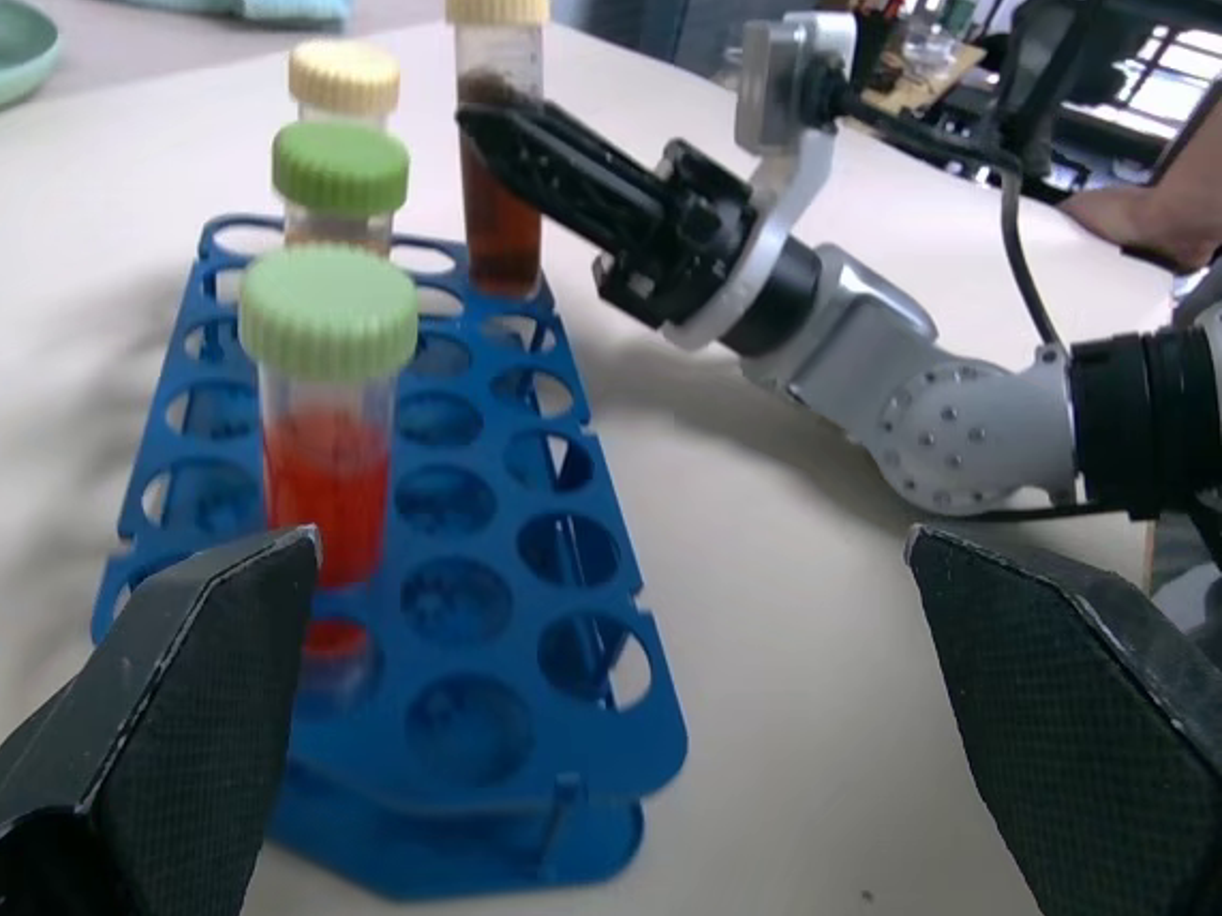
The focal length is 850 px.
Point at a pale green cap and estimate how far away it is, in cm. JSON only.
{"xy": [330, 313], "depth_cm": 14.9}
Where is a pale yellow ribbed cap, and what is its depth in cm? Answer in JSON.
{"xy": [491, 3], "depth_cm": 25.4}
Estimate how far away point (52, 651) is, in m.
0.217
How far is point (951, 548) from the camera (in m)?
0.092
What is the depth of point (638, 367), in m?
0.364
